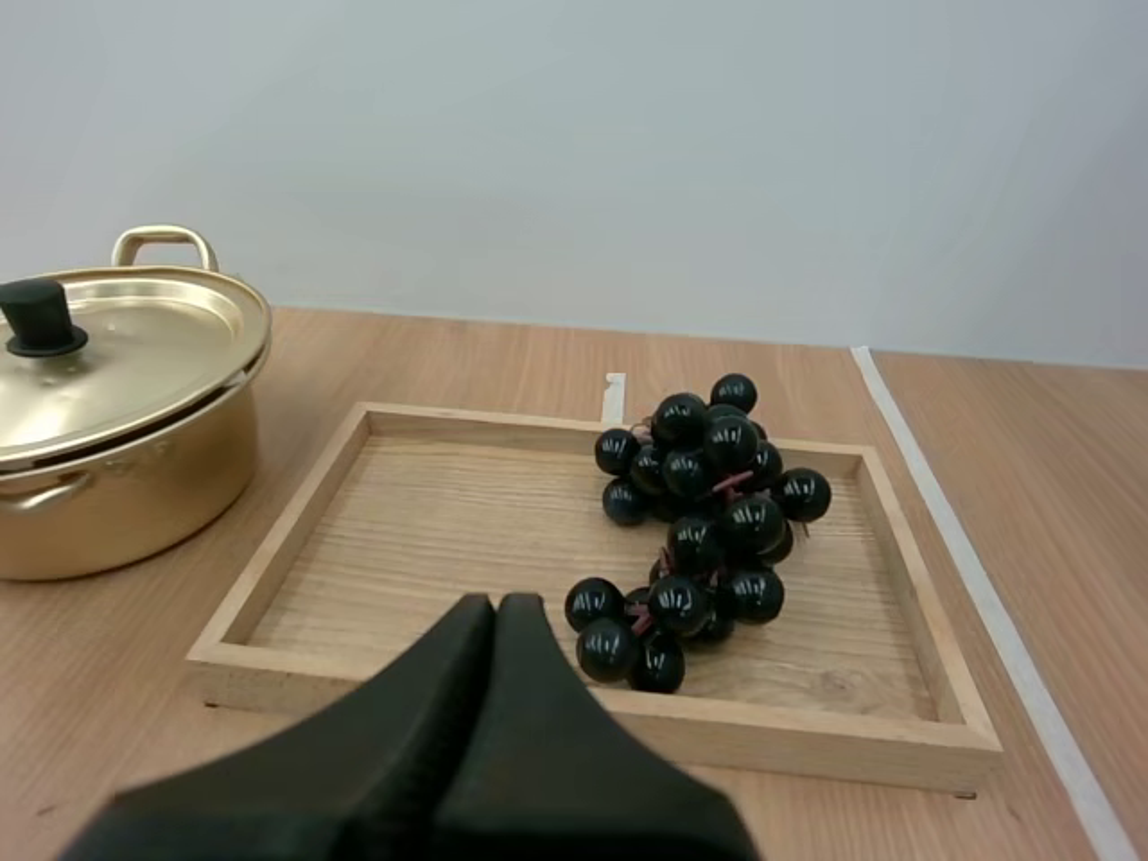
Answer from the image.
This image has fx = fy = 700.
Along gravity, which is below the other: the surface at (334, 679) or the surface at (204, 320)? surface at (334, 679)
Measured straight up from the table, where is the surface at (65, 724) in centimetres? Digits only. 0.0
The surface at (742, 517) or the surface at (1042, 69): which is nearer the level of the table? surface at (742, 517)
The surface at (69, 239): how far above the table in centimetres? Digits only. 4.0
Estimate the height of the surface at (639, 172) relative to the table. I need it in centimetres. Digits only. 10.7
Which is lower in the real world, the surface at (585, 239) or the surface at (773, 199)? surface at (585, 239)
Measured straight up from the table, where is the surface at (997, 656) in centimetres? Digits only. 0.0
